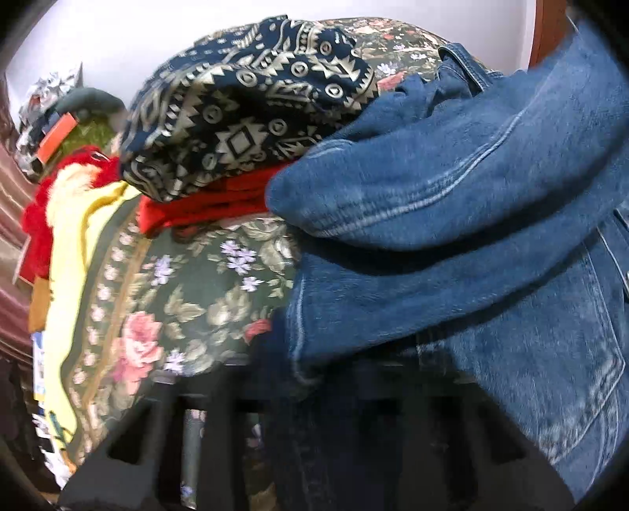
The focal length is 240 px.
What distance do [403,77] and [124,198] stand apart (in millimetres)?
361

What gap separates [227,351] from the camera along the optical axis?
11.4 centimetres

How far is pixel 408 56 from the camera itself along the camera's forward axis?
24.8 centimetres

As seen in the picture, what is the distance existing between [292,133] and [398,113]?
75mm

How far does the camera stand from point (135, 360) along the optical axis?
0.105m

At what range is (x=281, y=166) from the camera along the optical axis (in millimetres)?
169

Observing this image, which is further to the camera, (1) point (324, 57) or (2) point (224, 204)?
(2) point (224, 204)

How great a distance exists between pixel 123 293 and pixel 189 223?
0.084 meters

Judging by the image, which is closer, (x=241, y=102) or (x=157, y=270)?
(x=241, y=102)

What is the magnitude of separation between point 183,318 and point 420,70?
35.1cm

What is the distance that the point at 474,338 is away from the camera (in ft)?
0.273

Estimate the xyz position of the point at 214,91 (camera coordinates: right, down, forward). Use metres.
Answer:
(-0.055, -0.089, 0.101)

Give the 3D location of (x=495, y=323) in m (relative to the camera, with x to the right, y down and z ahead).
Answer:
(0.079, 0.030, 0.081)

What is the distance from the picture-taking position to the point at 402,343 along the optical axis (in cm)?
9.5

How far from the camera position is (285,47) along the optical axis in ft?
0.424

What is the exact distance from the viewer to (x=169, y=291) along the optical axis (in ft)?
0.449

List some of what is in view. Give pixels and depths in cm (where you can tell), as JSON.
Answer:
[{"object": "red garment", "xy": [212, 201], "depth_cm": 18.2}, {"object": "blue denim jacket", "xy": [472, 220]}, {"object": "floral bed cover", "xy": [188, 299], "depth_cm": 13.2}, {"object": "navy patterned garment", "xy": [251, 106], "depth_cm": 12.6}]

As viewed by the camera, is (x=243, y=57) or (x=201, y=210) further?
(x=201, y=210)
